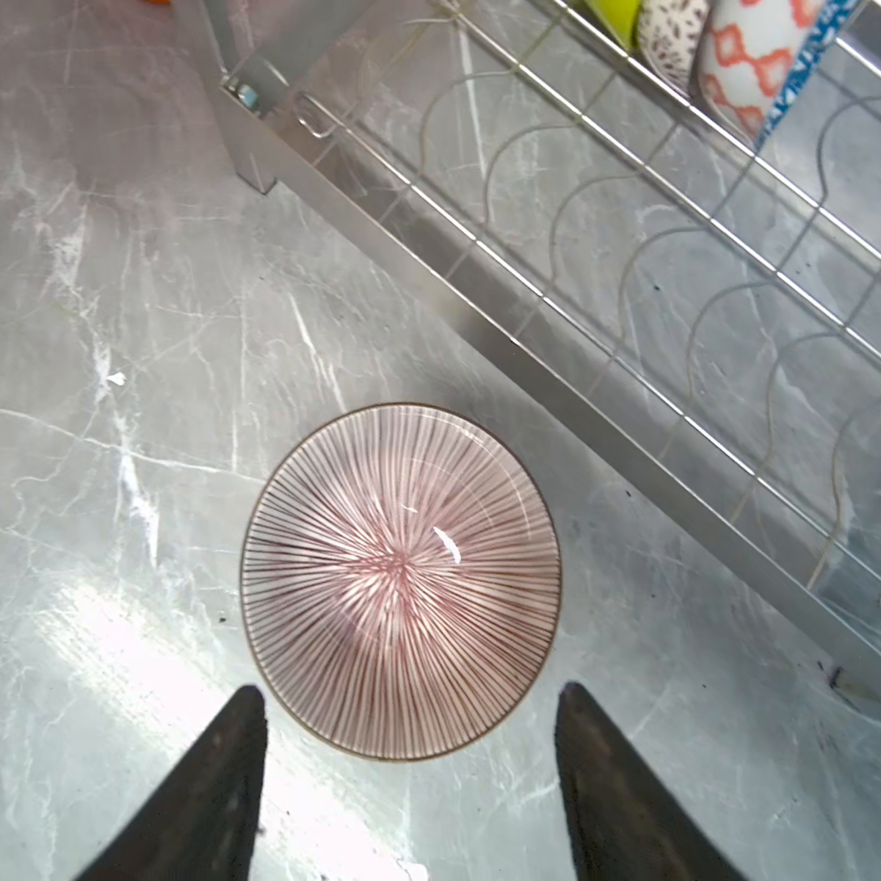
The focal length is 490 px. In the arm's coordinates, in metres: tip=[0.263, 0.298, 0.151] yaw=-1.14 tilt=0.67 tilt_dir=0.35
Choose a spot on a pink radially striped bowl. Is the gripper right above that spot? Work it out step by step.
Pink radially striped bowl: pixel (400, 580)
Going straight down, the gripper lands at: (395, 616)
Offset right in the picture ≈ 0.003 m
Offset up in the picture ≈ 0.014 m
Picture right, in the arm's axes = (cos(yaw), sin(yaw)) = (cos(-1.14), sin(-1.14)) = (0.418, -0.909)
Picture up, in the arm's axes = (-sin(yaw), cos(yaw)) = (0.909, 0.418)
Move = offset right * picture right + offset up * picture up = 0.003 * (0.418, -0.909) + 0.014 * (0.909, 0.418) = (0.014, 0.003) m
Goal = tip + move = (0.263, 0.298) + (0.014, 0.003) = (0.277, 0.301) m
Distance to move = sqrt(0.014^2 + 0.003^2) = 0.014 m
Lined up (within 0.02 m)? 0.014 < 0.02, so yes
